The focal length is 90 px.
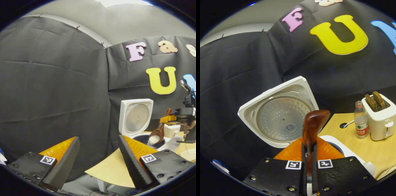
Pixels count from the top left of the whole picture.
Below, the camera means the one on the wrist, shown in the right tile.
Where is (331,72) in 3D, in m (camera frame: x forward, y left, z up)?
(0.514, -0.211, 0.193)

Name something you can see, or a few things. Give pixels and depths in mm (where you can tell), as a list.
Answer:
- wooden spoon [312,126]: 90 mm
- pale wooden tabletop [394,147]

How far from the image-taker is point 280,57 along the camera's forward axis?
2.530 ft

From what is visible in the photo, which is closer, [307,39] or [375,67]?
[375,67]

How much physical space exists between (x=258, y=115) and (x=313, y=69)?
52.2cm

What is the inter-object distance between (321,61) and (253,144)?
3.408 ft

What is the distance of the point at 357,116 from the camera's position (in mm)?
279

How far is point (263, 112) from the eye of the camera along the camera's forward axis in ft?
0.753

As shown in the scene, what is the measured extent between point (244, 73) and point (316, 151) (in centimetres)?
87.9

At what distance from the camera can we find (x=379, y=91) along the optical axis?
1.066ft

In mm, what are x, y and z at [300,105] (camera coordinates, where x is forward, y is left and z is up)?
(243, -8, -24)

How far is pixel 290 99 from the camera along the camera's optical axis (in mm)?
232

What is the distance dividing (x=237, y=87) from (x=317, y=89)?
28.34 inches

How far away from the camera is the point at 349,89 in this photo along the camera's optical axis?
0.476m

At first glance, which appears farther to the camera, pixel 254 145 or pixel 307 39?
pixel 254 145

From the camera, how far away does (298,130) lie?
273 millimetres

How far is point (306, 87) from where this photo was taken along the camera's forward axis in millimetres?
227

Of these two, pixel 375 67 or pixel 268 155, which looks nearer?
pixel 375 67
